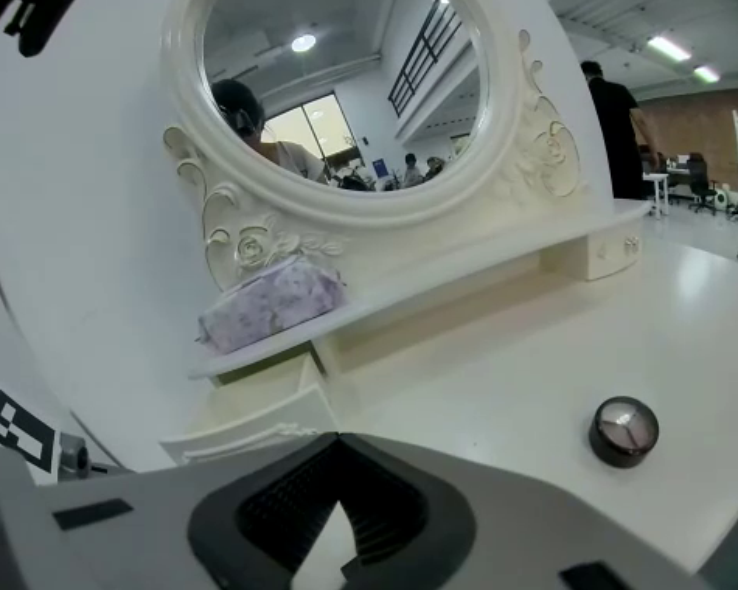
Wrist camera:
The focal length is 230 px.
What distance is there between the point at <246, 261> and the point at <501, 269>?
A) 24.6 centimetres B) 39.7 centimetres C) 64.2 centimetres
B
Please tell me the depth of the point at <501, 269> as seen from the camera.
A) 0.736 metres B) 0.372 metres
B
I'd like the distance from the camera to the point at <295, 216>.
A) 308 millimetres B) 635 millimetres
A
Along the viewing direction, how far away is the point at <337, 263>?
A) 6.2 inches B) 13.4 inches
B
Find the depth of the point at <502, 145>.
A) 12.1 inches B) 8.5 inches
A
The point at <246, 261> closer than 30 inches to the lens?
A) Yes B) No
A
